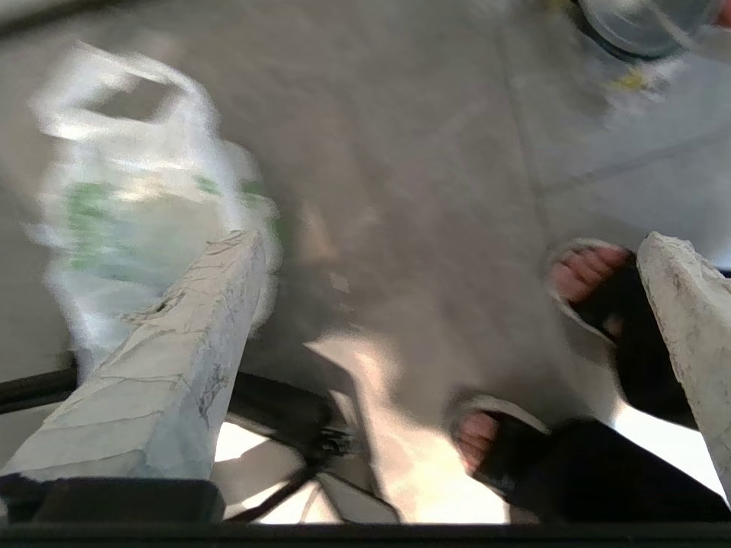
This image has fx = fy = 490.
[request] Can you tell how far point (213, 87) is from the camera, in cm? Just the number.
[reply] 59
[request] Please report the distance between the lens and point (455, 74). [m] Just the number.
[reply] 0.59
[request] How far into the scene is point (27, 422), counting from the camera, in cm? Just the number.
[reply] 45
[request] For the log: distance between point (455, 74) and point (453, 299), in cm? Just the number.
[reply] 30
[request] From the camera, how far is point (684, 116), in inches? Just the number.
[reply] 25
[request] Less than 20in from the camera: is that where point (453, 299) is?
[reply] No.
